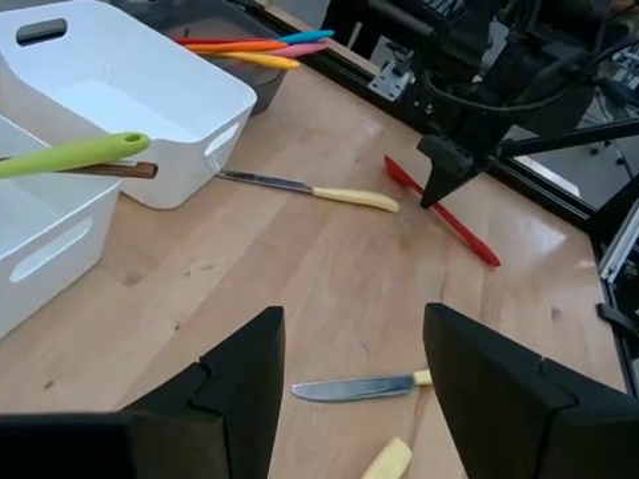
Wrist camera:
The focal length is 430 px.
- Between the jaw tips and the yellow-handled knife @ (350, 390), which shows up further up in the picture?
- the jaw tips
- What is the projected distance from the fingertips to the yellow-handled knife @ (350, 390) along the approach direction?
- 16.7 centimeters
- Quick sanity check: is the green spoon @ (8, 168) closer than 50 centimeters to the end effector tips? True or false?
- true
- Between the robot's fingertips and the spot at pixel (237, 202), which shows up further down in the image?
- the robot's fingertips
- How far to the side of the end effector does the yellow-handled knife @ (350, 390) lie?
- 1.9 centimeters right
